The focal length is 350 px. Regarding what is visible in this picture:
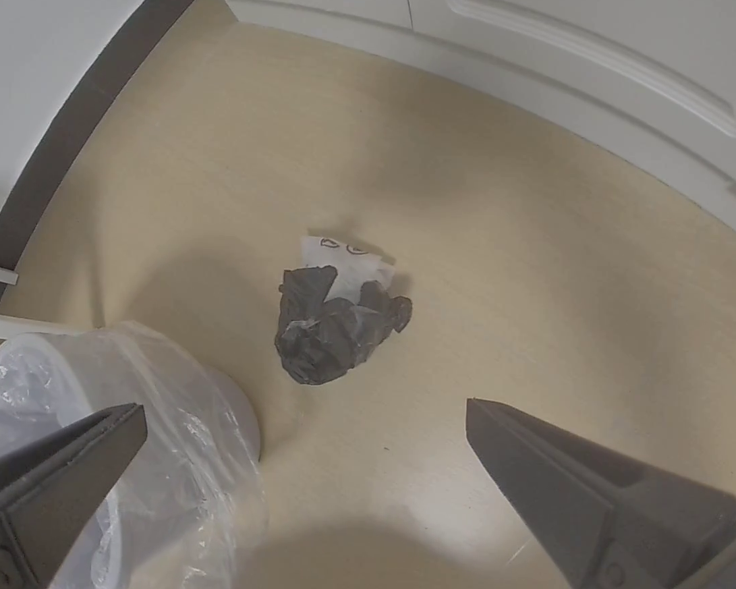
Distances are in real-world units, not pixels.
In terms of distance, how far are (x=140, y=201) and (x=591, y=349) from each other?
2.191 feet

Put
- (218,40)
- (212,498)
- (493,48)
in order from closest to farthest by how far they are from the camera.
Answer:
(212,498) → (493,48) → (218,40)

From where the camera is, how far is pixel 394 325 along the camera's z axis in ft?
1.061

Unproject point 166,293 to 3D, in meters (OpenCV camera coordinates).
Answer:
(-0.289, 0.005, 0.454)

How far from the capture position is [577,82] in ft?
0.941

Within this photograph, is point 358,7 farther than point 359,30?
No

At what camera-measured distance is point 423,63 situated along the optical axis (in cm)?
40.9

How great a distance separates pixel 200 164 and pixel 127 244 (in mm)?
185

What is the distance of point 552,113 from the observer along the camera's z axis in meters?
0.368

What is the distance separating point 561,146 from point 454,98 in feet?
0.491

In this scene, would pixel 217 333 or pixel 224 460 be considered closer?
pixel 224 460

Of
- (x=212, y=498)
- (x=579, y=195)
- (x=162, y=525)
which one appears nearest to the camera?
(x=162, y=525)

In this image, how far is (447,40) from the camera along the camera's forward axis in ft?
1.075

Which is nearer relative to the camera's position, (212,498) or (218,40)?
(212,498)

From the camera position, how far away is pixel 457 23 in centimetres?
29.5

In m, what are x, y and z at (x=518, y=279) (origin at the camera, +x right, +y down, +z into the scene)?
(0.164, -0.013, 0.375)

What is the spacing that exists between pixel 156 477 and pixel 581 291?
0.416 m

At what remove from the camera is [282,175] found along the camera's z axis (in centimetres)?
44.4

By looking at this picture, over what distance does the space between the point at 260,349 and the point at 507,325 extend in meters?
0.283

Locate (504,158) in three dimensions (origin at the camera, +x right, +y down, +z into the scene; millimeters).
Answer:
(169, -156, 393)

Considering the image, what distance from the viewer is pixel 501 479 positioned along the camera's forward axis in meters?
0.087

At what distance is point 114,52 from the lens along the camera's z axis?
489 millimetres

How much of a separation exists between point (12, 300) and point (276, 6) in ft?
2.722
